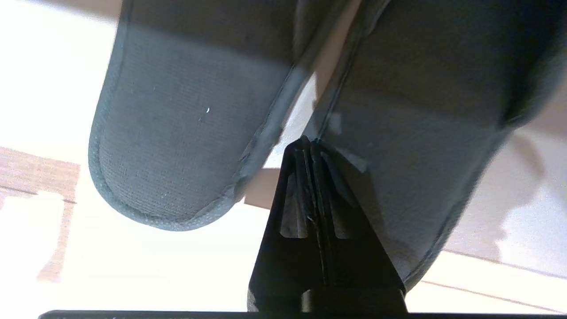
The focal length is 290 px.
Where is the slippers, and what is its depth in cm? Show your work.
Position in the image: (176, 133)
Opposite edges: (105, 77), (284, 122)
Apparent span = sqrt((284 - 105)**2 + (122 - 77)**2) = 185 px
Actual span ~ 8.2 cm
Distance = focal length * actual span / apparent span = 290 * 8.2 / 185 = 12.9 cm
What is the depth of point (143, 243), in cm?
22.9
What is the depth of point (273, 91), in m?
0.133
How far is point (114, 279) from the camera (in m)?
0.231
